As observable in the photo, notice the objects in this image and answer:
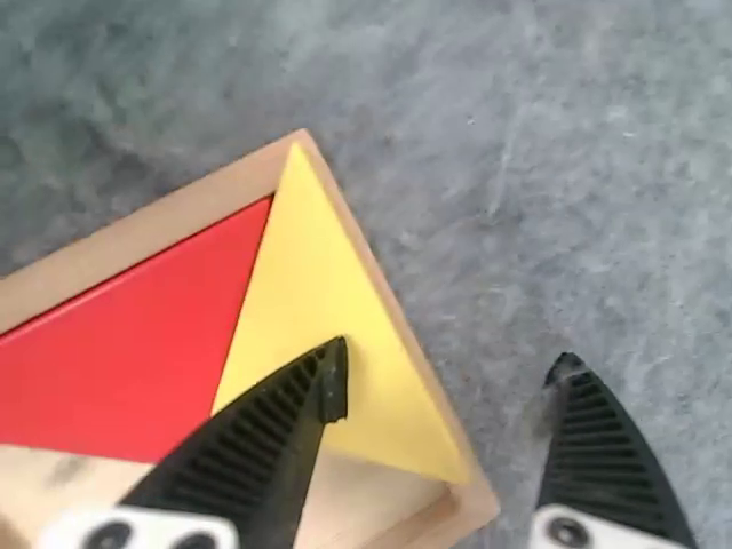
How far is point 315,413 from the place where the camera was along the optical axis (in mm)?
111

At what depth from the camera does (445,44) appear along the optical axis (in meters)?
0.125

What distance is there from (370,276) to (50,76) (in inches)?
3.21

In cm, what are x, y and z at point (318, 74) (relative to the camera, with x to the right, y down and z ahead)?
(-1.4, -4.6, 12.0)

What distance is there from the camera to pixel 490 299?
0.143 meters

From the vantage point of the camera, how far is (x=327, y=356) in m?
0.121

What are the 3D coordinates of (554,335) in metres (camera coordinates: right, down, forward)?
(0.051, 0.018, 0.150)

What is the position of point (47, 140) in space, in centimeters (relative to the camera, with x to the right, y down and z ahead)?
(-7.1, -2.9, 11.1)

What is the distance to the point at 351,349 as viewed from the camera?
0.431 ft

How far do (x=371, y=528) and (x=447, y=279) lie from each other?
0.244ft

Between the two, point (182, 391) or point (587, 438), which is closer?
point (587, 438)

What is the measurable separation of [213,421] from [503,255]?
3.36 inches

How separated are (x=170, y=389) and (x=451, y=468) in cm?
7.7

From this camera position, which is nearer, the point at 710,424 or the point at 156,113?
the point at 156,113

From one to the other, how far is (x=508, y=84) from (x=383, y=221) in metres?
0.047

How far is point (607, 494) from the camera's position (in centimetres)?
8.1

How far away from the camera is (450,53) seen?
0.413 feet

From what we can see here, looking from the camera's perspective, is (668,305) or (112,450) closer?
(112,450)

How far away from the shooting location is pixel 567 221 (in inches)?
5.63

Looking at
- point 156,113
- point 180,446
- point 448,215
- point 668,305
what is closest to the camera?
point 180,446

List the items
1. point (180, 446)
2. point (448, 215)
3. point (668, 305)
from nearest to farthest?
point (180, 446), point (448, 215), point (668, 305)

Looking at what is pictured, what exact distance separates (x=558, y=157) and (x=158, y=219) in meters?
0.101

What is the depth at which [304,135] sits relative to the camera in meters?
0.119
